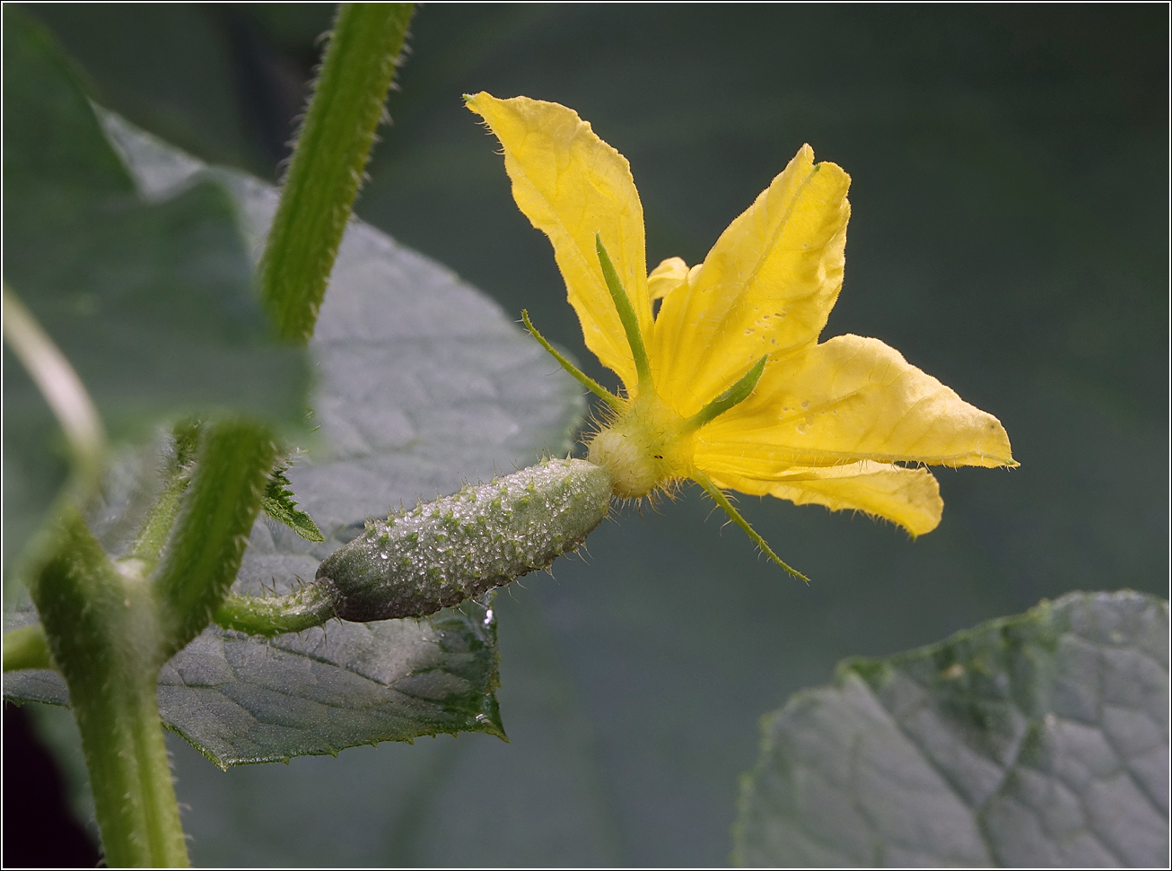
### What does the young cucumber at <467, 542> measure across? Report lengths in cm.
0.9 centimeters

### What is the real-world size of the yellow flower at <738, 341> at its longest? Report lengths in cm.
5.9 centimeters

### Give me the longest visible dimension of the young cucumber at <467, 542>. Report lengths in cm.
2.5 centimeters

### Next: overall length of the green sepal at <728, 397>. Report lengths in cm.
1.0 centimeters

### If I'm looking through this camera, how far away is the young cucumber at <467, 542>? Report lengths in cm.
14.2 centimeters

